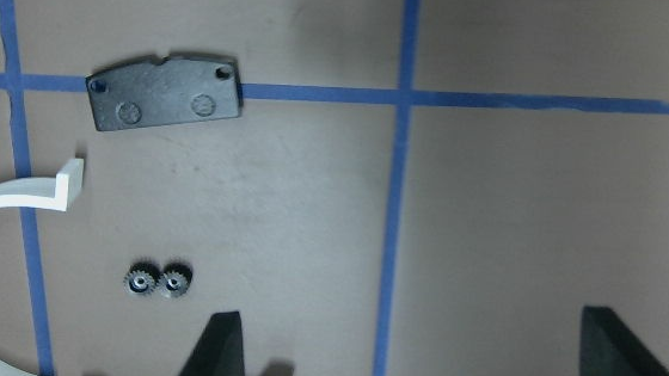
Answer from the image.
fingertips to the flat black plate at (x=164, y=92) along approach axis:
22.4cm.
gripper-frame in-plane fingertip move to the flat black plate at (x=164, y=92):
Left by 15.0cm; up by 5.5cm.
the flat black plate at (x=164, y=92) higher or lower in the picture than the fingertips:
Higher.
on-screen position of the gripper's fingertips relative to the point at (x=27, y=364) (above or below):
Above.
